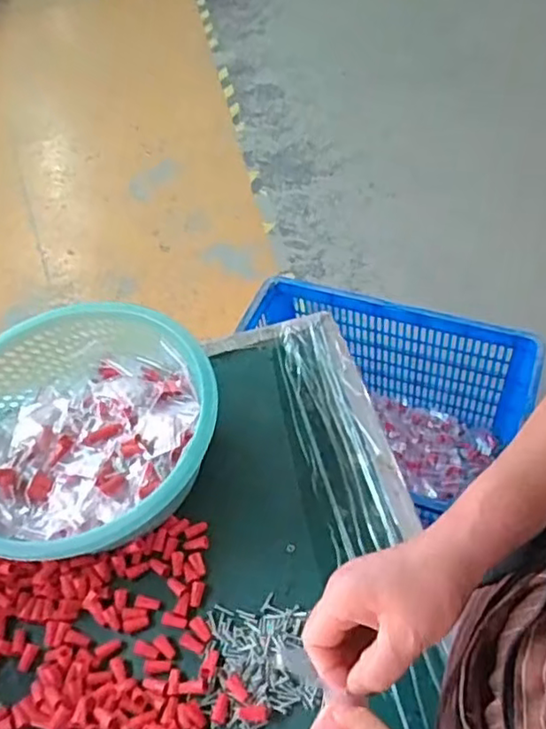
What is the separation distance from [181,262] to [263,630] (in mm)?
1555

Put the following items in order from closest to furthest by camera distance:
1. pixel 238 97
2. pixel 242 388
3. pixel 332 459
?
pixel 332 459 < pixel 242 388 < pixel 238 97

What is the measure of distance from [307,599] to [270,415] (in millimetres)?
216

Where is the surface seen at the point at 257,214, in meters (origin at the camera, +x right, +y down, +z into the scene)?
(-0.043, -0.492, 2.124)

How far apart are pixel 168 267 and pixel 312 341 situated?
1.297 meters

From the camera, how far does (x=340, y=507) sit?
62.8 cm

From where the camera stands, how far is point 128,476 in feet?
1.964

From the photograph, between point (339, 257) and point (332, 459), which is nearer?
point (332, 459)

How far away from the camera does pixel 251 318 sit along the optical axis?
1.400 metres

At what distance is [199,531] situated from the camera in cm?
61.9

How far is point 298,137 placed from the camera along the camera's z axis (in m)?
2.407

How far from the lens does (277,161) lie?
229.6 cm

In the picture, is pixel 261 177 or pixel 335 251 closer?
pixel 335 251

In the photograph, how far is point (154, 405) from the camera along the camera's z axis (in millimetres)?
650

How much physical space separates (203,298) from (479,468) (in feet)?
3.037

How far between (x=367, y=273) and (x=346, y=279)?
0.076m

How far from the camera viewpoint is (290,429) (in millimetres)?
697

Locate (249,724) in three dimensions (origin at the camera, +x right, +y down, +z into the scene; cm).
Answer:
(-1.8, 30.0, 51.8)

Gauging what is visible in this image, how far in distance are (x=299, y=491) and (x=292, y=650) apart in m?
0.161

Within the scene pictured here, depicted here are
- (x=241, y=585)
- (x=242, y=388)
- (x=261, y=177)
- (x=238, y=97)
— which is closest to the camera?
(x=241, y=585)

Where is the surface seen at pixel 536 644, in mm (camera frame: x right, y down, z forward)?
(139, 147, 316)

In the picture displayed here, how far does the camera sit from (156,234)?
6.963ft

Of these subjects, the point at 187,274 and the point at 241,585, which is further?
the point at 187,274
